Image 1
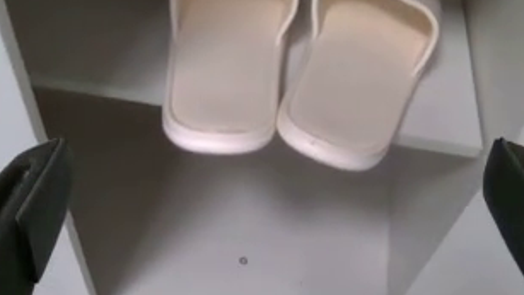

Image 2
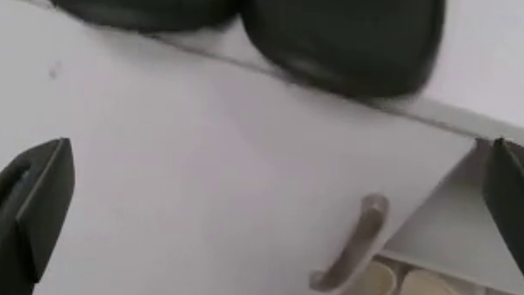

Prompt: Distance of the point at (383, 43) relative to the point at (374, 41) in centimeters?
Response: 0.3 centimeters

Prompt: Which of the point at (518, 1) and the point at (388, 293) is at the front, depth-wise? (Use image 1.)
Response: It's the point at (518, 1).

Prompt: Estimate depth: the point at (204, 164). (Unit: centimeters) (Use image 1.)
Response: Close to 52.3 centimeters.

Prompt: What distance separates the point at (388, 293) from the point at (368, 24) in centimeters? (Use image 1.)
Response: Looks like 22.3 centimeters.

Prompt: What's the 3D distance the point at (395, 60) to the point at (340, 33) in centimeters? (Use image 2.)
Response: I'd say 2.1 centimeters.

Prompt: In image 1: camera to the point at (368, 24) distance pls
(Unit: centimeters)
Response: I'd say 34.6 centimeters.

